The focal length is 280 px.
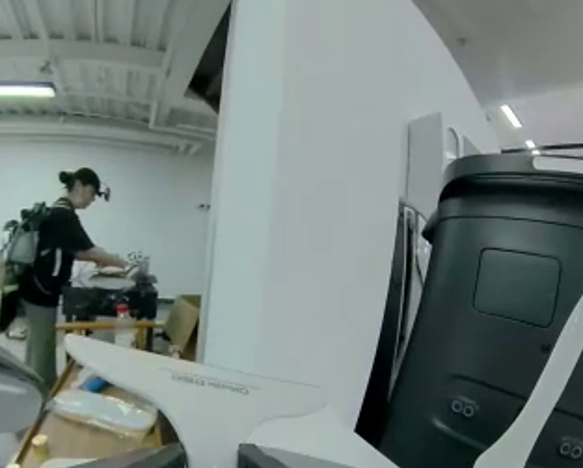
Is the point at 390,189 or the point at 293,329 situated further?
the point at 390,189

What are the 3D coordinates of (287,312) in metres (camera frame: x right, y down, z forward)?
(-0.002, 0.101, 0.363)

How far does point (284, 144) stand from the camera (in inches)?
14.44

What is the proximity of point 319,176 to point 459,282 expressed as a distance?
38.8cm

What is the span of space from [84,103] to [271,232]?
3.770 metres

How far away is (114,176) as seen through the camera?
10.663ft

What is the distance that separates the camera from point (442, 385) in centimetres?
52.6

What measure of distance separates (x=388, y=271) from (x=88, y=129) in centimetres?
384.8

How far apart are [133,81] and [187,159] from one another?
4.422 feet

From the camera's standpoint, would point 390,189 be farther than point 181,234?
No

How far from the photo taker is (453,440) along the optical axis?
462mm

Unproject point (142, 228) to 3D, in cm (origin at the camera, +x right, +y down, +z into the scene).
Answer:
(-191.6, -14.8, 339.1)

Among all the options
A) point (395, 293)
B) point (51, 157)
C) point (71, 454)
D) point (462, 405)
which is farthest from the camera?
point (51, 157)

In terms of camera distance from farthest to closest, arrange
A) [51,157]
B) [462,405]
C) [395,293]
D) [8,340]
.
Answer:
[51,157] → [8,340] → [395,293] → [462,405]

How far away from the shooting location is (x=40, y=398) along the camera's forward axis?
3.08 inches

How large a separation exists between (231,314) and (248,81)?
0.383 m

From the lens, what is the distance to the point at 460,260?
1.892 feet

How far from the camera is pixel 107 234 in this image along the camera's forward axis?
3.129m

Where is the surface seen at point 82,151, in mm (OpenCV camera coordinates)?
(-2570, -1226, 3056)

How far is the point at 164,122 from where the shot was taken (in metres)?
3.153

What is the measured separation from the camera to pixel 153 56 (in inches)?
88.31

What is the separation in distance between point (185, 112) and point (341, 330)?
3222 millimetres

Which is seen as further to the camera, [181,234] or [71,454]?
[181,234]
